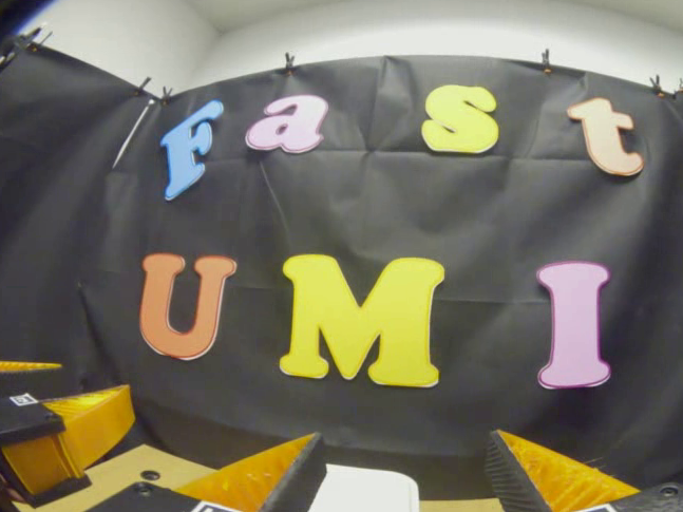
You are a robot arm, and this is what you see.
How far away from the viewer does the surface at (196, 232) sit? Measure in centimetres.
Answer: 86.3 centimetres from the camera.
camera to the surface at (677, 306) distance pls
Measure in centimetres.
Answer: Approximately 45.5 centimetres.
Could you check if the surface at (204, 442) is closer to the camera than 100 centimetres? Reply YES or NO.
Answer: YES
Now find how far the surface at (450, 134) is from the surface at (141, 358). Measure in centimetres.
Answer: It's about 104.8 centimetres.
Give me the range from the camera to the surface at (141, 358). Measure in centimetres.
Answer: About 78.3 centimetres from the camera.
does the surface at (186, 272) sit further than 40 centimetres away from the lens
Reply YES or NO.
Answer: YES
